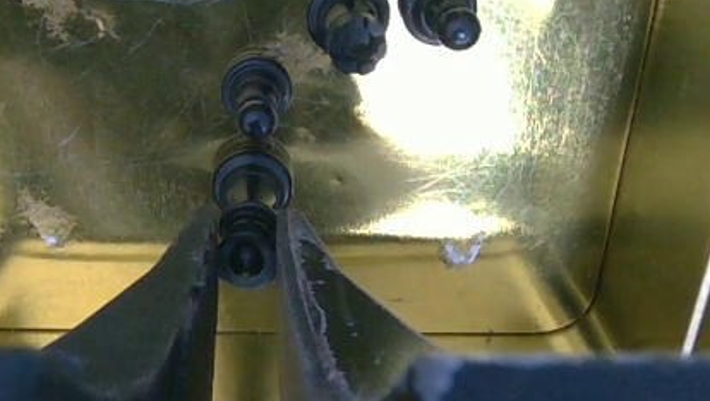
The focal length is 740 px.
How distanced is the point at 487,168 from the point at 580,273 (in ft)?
0.128

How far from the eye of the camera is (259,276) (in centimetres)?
14.5

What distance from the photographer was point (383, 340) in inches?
3.33

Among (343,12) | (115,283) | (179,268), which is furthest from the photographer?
(115,283)

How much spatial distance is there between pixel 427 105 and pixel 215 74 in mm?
49

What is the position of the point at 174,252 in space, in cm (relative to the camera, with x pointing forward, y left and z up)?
(11.4, 2.8, -0.8)

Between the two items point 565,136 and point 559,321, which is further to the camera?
point 559,321

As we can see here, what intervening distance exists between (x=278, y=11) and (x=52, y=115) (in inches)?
2.27

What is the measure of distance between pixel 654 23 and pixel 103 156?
0.416 ft

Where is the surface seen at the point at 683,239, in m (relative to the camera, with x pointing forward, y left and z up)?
(0.158, -0.064, -0.007)

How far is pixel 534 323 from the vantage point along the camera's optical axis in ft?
0.665

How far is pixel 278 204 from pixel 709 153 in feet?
0.279

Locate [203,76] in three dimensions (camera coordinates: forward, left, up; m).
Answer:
(0.162, 0.034, 0.028)

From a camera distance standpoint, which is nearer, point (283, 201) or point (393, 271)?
point (283, 201)

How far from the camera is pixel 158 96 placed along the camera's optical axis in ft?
0.536

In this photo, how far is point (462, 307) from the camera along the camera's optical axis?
199 mm

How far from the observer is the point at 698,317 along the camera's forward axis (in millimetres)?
153

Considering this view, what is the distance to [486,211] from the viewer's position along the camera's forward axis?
0.611ft

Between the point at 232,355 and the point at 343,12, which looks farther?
the point at 232,355

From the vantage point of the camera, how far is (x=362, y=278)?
19.2 centimetres

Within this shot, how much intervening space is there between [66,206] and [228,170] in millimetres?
43

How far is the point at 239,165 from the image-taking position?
0.166 metres

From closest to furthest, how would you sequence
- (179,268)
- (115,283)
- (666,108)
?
(179,268)
(666,108)
(115,283)
